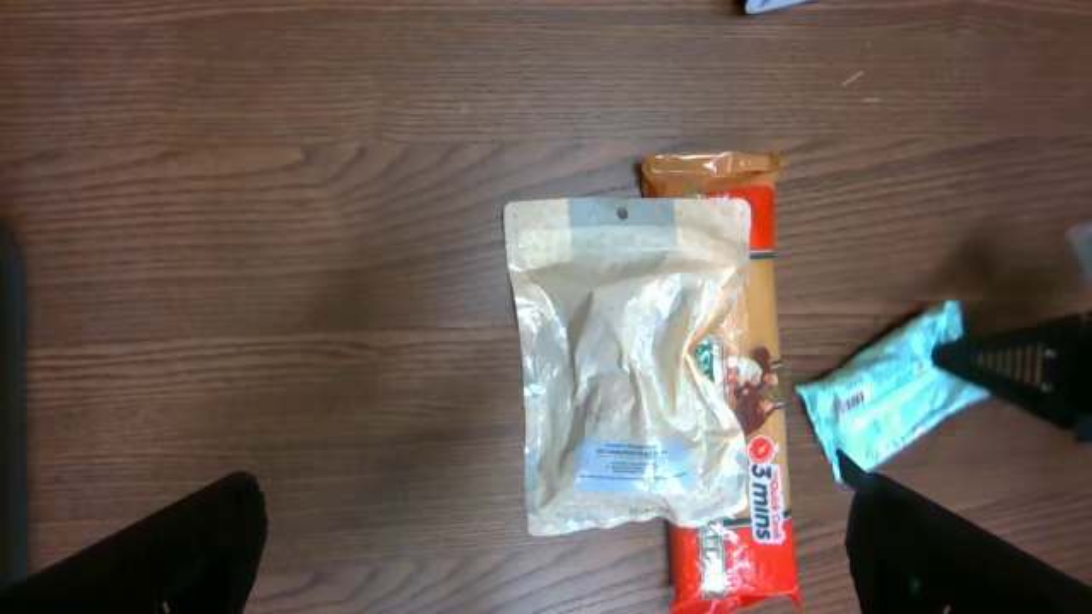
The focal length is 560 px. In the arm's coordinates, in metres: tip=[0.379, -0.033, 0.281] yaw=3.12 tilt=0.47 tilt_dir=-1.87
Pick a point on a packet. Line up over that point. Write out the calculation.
Packet: pixel (627, 266)
Where the gripper would land: (491, 353)
Offset right in the image ≈ 0.090 m
Offset up in the image ≈ 0.060 m
Image right, in the arm's axes = (cos(yaw), sin(yaw)) = (cos(3.12), sin(3.12)) = (-1.000, 0.022)
Image up, in the arm's axes = (-sin(yaw), cos(yaw)) = (-0.022, -1.000)
Move = offset right × image right + offset up × image up = 0.090 × (-1.000, 0.022) + 0.060 × (-0.022, -1.000) = (-0.091, -0.058) m
Goal = tip + move = (0.379, -0.033) + (-0.091, -0.058) = (0.288, -0.091) m
Length of the move = √((-0.091)² + (-0.058)²) = 0.108 m
Lined up before moving (within 0.02 m)? 0.108 ≥ 0.02, so no
